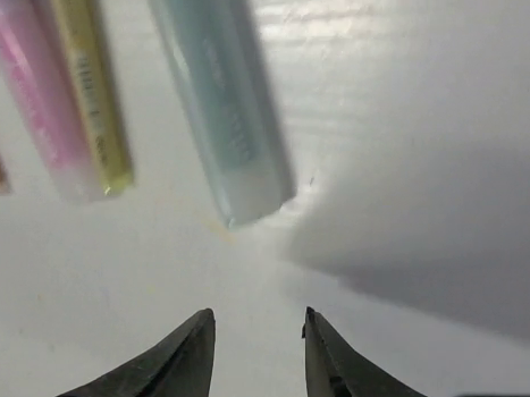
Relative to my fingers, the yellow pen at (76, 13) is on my left.
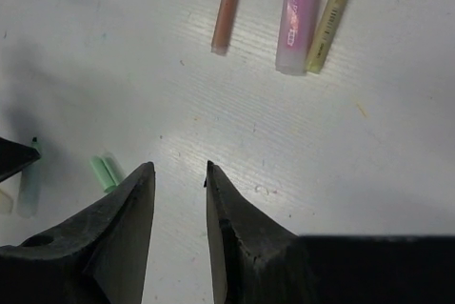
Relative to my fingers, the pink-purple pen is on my right.
